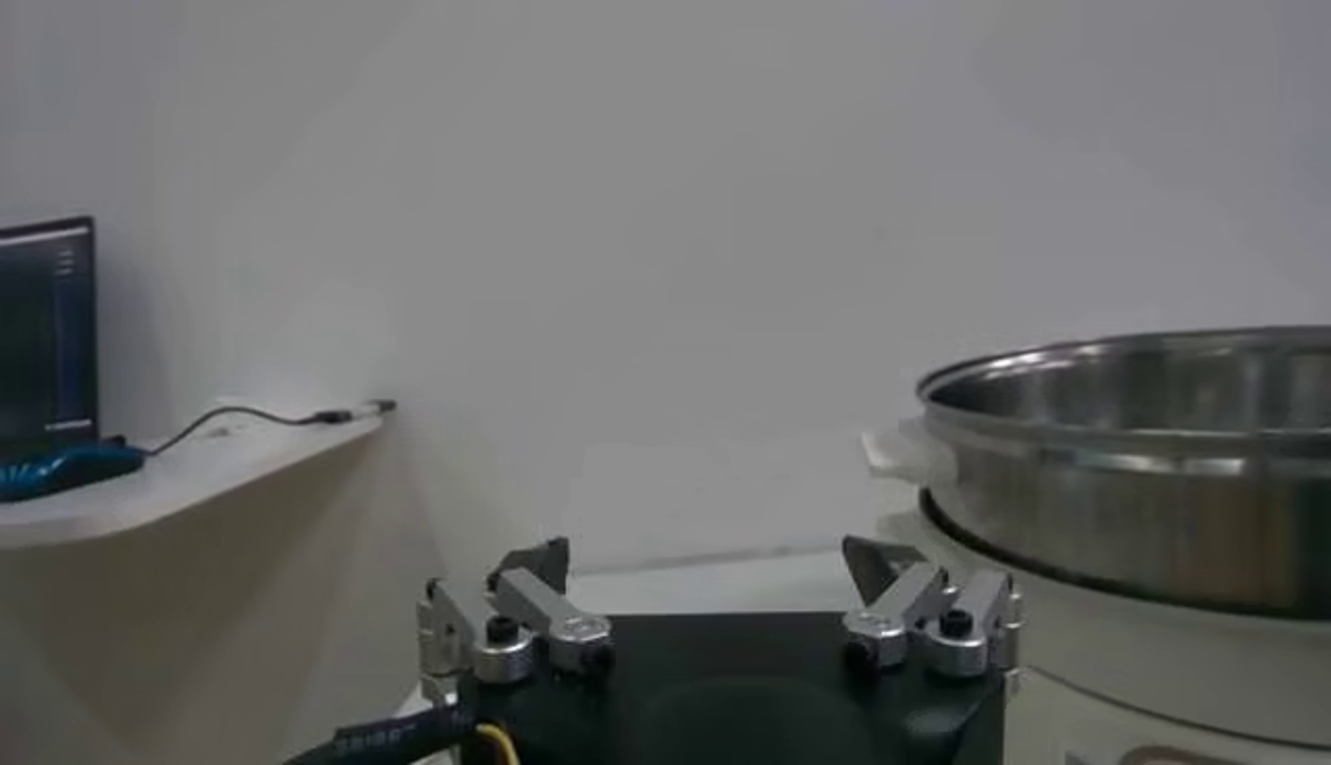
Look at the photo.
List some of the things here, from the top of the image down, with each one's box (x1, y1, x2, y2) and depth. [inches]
silver metal pot: [865, 326, 1331, 619], 10.4 in
white wall shelf: [0, 418, 383, 551], 21.9 in
blue computer mouse: [0, 445, 146, 501], 21.0 in
white electric cooker: [882, 511, 1331, 765], 11.8 in

